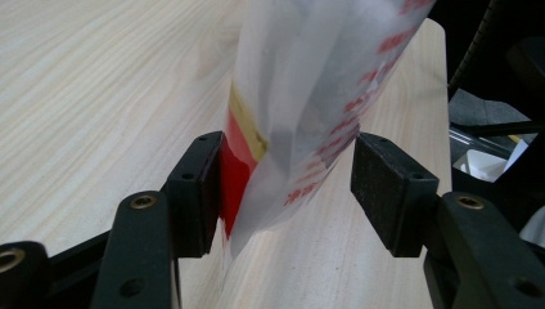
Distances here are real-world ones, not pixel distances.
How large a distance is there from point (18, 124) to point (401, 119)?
0.318 metres

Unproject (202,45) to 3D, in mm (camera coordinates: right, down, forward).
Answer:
(-71, -110, 280)

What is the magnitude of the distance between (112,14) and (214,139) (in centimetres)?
26.5

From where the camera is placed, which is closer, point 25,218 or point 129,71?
point 25,218

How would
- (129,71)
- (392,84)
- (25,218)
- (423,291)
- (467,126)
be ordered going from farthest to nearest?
(467,126) → (392,84) → (129,71) → (423,291) → (25,218)

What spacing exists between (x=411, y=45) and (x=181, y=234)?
1.279 ft

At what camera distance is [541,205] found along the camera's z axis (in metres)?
0.325

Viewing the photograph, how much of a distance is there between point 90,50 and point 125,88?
57 mm

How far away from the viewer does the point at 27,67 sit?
22.3cm

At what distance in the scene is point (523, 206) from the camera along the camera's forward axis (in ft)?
1.055

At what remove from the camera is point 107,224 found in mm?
169

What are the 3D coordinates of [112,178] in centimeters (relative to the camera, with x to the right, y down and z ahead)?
(-10.7, 1.6, 18.6)

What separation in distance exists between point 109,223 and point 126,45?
174 mm

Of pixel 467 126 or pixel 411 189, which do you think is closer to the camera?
pixel 411 189

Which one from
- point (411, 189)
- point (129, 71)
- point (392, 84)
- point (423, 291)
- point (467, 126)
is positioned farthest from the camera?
point (467, 126)

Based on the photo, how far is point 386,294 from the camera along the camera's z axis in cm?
17.8

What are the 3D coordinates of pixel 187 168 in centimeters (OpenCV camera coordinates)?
(-2.5, 0.4, 8.3)

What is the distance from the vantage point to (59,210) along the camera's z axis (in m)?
0.168

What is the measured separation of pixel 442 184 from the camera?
0.240m

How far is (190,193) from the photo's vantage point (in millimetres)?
76

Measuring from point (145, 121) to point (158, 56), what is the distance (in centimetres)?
8.0

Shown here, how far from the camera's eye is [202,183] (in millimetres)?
78

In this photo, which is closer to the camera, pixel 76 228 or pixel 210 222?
pixel 210 222
